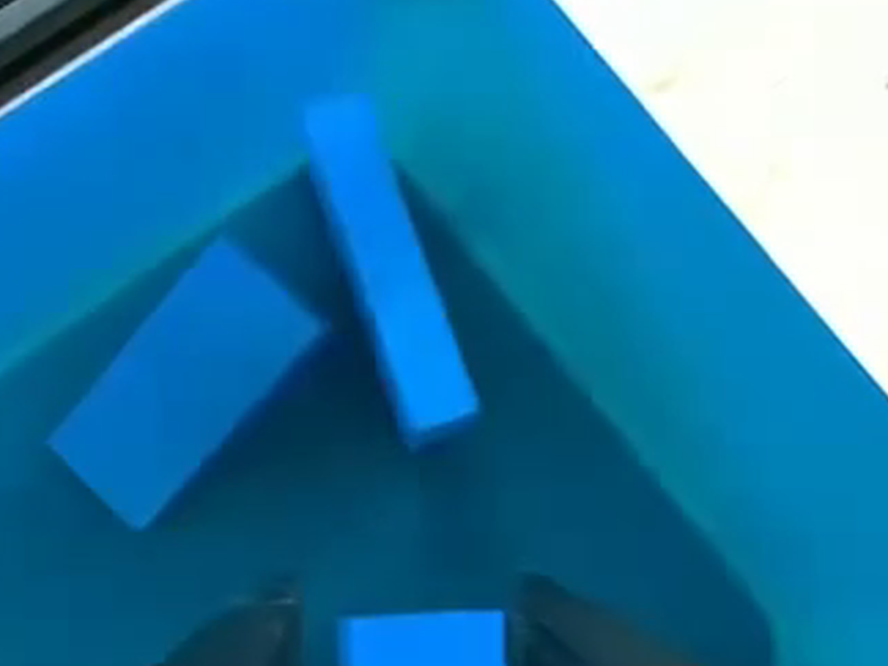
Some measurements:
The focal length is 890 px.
the blue bar block located at x=426, y=376 distance to camera: 19 centimeters
